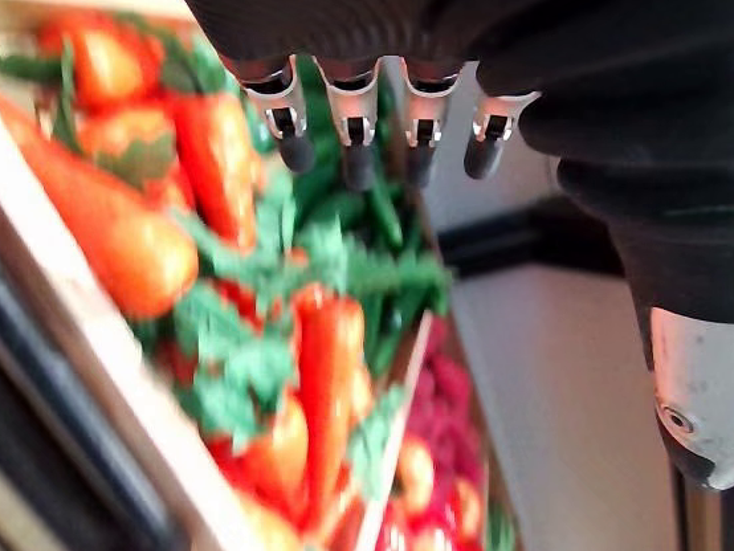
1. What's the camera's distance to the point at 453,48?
6.5 centimeters
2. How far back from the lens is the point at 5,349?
14.8 centimeters
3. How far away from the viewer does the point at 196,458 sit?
18.8 centimeters
